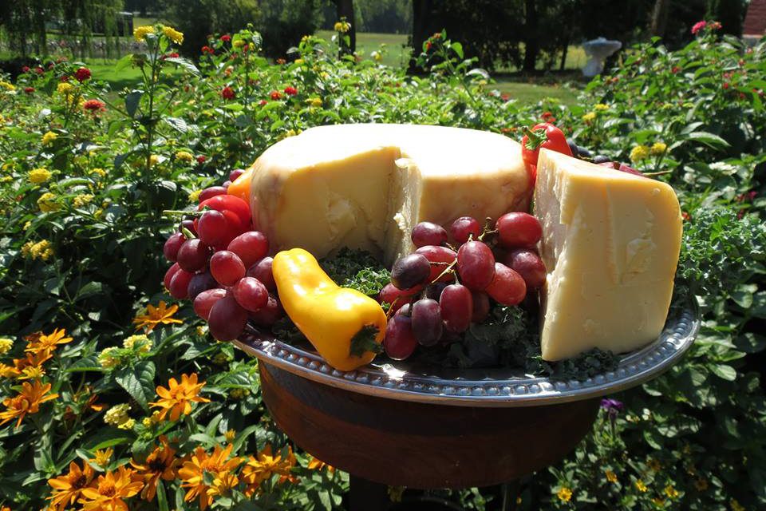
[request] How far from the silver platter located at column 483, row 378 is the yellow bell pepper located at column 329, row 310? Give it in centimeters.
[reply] The distance is about 10 centimetres.
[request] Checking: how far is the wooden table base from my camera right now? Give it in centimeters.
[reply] It's 42 centimetres away.
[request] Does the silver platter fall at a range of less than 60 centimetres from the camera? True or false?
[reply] True
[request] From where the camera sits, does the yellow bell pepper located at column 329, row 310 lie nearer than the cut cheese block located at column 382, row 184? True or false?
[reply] True
